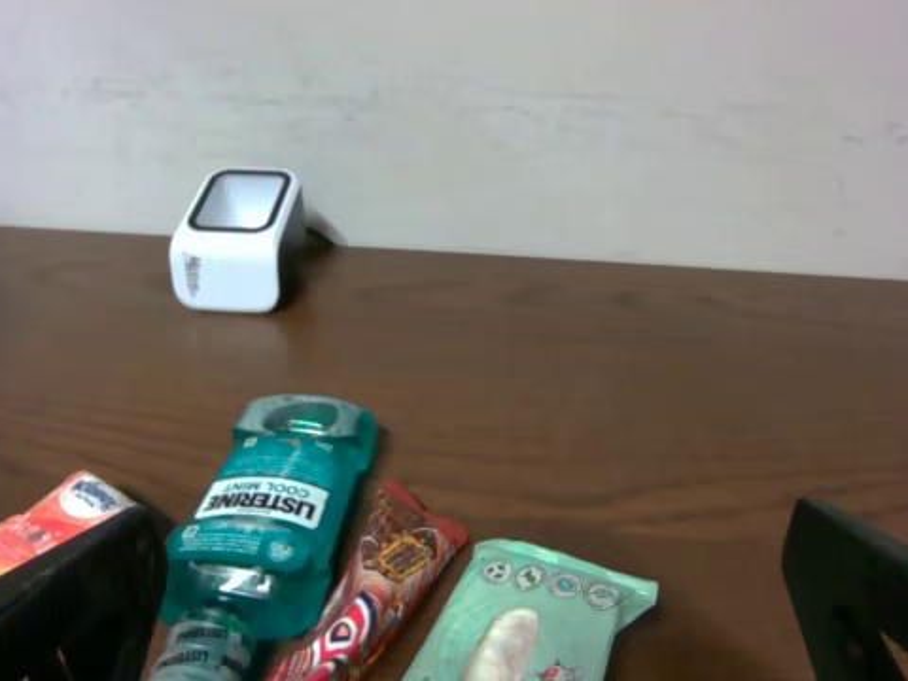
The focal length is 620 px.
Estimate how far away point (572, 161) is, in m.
0.558
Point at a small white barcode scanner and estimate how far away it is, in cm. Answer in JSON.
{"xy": [239, 235], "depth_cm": 47.7}
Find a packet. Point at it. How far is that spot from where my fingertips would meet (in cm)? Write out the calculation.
Where the fingertips would meet: at (462, 563), depth ~ 9.5 cm
Packet: at (538, 608), depth ~ 23.2 cm
Ahead = object depth - fingertip depth = 23.2 - 9.5 = 13.7 cm
Right of the fingertips ~ 2.9 cm
Down from the fingertips ~ 6.8 cm
Straight-line distance = sqrt(ahead**2 + right**2 + down**2) = sqrt(13.7**2 + 2.9**2 + 6.8**2) = 15.6 cm
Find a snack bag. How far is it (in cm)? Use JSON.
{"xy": [84, 502], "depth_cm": 28.0}
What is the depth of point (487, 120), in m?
0.548
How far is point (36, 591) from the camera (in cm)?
7.0
